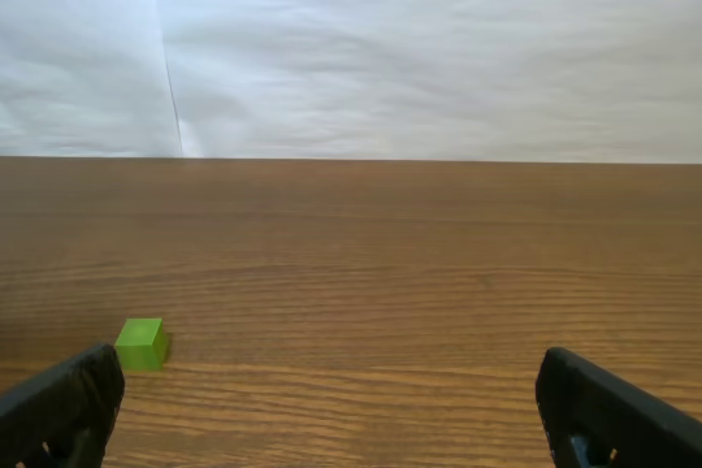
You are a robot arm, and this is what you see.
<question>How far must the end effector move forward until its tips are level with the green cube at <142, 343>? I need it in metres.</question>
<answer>0.127 metres</answer>
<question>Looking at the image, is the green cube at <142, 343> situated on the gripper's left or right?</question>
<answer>left</answer>
